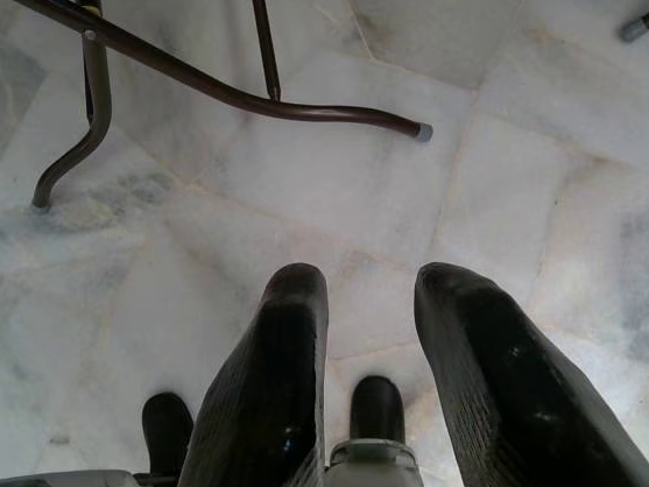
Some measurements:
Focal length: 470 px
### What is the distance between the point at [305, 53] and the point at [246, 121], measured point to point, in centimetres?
14.9 cm.

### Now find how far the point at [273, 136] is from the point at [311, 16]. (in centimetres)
21.8 cm.

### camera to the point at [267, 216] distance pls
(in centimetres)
71.2 cm.

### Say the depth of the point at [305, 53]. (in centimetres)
76.4 cm.

